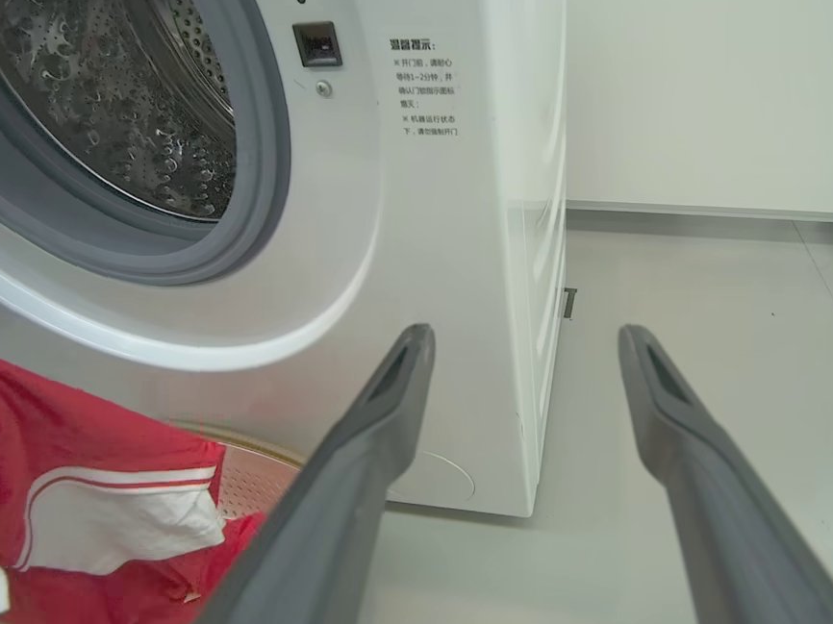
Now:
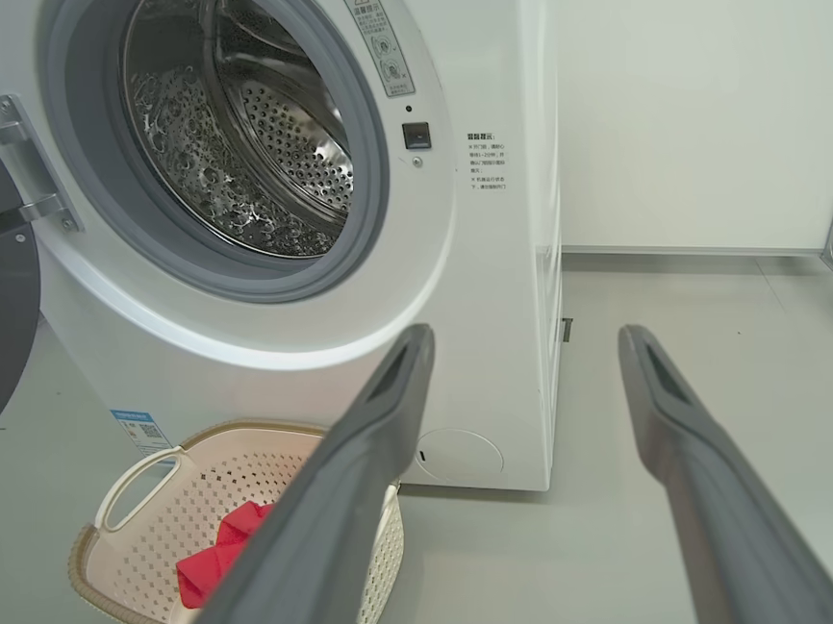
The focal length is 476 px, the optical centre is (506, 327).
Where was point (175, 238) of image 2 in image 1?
[40, 197]
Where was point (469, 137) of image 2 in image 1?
[394, 45]
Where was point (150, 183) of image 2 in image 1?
[12, 121]
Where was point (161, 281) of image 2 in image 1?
[29, 252]
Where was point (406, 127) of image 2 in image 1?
[300, 30]
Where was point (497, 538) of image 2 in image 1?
[466, 572]
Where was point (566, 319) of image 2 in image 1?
[568, 290]
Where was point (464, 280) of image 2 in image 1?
[405, 268]
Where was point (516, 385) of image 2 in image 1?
[485, 403]
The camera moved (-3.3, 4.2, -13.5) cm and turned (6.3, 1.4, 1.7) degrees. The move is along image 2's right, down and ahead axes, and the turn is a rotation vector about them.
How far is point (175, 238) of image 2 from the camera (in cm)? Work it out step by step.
Match in image 1: (40, 197)
Lens distortion: too large to triangulate
Estimated depth: about 50.5 cm
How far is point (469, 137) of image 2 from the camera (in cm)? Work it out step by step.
Match in image 1: (394, 45)
Lens distortion: small
Corrected for the turn = (394, 45) rotated by (-6.3, -1.4, -1.7) degrees = (381, 114)
Shift in x = 381 - 469 = -88 px
Pixels from centre = 381 - 506 = -125 px
Depth = (focal length * move right - pixels from centre * move ahead) / shift = (476 * (-3.3) - (-125) * (-13.5)) / (-88) = (-1570.8 - 1687.5) / (-88) = -3258.3 / (-88) = 37.0 cm
